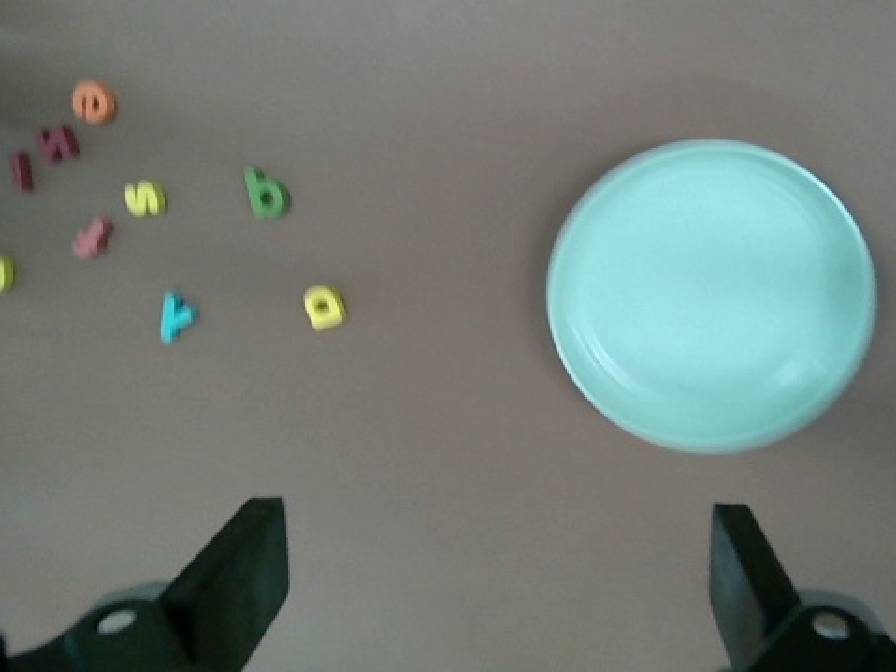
### The blue plate at x=711, y=281 within 20 cm of the fingers' ends? Answer yes or no.
No

